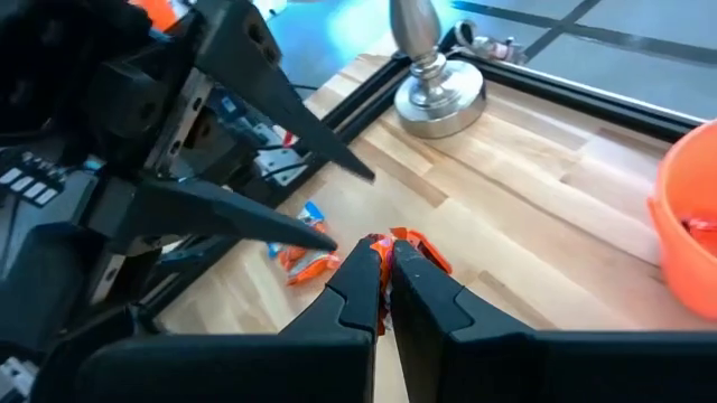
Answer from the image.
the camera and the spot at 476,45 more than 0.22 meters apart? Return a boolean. true
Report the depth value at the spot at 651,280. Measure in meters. 0.313 meters
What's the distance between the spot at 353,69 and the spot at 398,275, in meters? 0.674 meters
